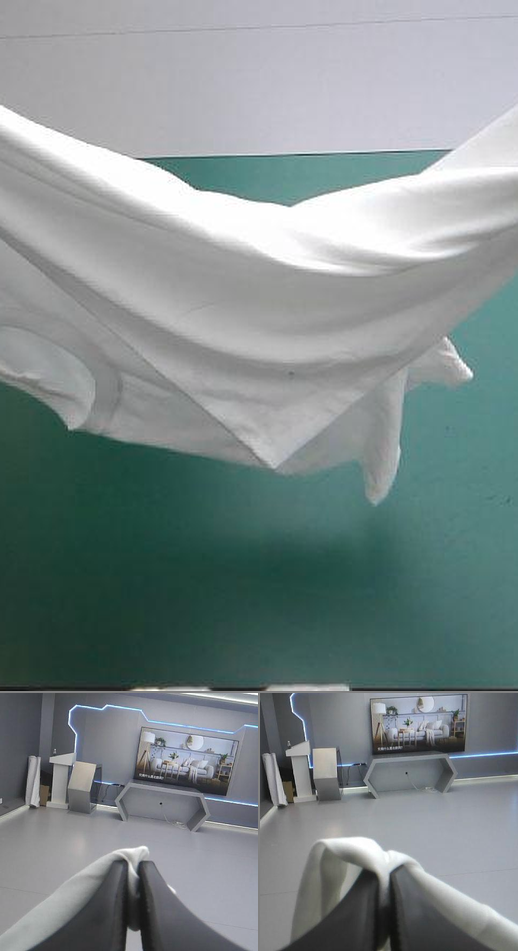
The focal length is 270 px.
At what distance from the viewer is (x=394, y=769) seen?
4767 mm

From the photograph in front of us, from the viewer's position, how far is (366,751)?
506.9 cm

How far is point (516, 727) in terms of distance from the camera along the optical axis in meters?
5.120

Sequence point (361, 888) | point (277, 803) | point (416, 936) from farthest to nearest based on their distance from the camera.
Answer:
point (277, 803), point (361, 888), point (416, 936)

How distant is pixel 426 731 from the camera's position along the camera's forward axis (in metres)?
5.012

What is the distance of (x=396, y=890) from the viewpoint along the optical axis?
9.0 cm

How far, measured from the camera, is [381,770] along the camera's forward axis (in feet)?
15.571

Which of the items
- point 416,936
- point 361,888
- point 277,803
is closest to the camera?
point 416,936

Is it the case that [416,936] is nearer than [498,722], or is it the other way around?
[416,936]

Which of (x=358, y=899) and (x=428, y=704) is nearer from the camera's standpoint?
(x=358, y=899)

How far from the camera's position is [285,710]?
4717mm

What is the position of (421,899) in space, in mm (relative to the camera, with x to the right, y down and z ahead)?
(10, 24, 86)

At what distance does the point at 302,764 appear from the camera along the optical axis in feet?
15.121

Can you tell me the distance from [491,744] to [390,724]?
2.014 metres

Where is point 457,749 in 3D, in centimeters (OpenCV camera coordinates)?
(134.3, -141.1, 516.0)

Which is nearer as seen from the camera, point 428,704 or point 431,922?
point 431,922

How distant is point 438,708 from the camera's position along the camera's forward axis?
4.901m

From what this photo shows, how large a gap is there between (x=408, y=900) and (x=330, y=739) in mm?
5210

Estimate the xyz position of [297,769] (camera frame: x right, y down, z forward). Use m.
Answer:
(-1.605, -0.916, 4.627)

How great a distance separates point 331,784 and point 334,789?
9.1 cm

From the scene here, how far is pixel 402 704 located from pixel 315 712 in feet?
5.276

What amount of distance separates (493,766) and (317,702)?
11.736 ft

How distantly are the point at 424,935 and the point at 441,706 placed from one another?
17.653 feet
